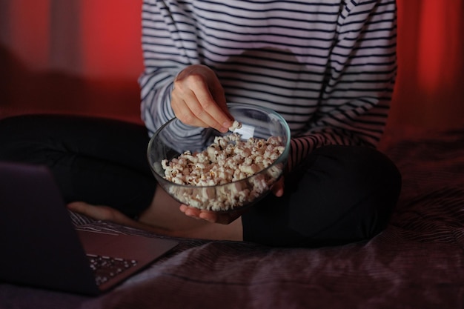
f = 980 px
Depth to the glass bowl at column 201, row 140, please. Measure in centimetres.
168.8cm
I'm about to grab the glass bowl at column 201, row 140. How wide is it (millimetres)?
232mm
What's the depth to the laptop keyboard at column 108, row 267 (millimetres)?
1464mm
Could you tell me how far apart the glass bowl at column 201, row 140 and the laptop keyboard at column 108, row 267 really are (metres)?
0.323m
